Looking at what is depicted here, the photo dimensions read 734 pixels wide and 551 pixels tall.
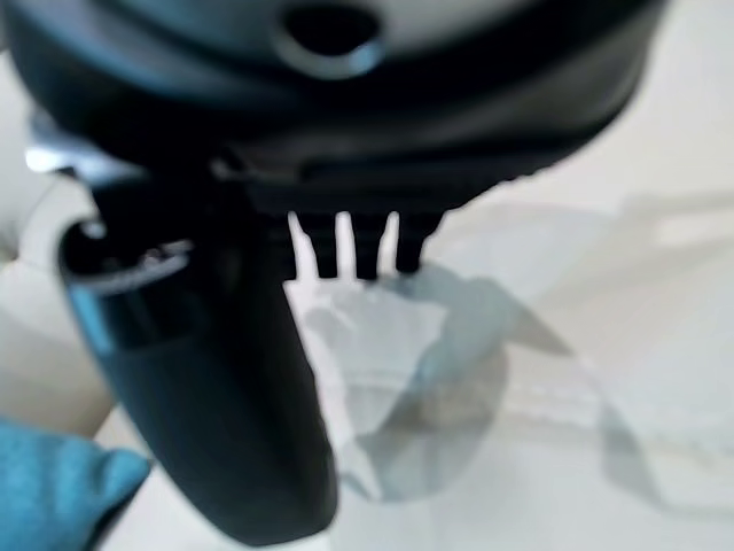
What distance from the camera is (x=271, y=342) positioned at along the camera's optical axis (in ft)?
0.217

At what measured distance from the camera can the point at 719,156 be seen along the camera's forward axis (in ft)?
0.479

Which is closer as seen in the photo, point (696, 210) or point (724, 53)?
point (696, 210)

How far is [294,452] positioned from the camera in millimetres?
74

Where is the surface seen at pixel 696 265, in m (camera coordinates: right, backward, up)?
(0.125, -0.130, 0.008)

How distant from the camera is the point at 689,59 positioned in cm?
18.3

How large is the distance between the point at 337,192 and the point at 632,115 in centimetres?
20.3

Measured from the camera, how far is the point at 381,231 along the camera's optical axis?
12.7 cm

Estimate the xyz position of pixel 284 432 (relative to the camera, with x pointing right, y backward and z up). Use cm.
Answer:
(-1.7, -7.1, -3.0)

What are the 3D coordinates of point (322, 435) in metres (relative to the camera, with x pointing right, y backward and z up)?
(-0.010, -0.083, -0.035)

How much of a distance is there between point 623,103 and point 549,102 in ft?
0.064

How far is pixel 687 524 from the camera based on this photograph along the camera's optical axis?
0.318ft

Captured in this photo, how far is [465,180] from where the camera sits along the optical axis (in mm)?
67

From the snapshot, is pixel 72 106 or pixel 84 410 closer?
pixel 72 106

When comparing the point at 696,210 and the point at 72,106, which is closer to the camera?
the point at 72,106

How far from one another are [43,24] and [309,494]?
0.295ft

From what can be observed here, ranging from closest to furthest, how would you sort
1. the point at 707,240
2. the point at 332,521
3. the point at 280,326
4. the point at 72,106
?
the point at 72,106, the point at 280,326, the point at 332,521, the point at 707,240

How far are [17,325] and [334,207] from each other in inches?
16.96

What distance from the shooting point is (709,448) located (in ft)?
0.337

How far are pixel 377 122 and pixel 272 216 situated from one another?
49 millimetres

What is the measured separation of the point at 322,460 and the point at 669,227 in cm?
16.3

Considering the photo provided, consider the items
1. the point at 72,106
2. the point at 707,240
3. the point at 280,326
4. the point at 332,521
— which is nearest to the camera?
the point at 72,106

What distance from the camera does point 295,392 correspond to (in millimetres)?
72
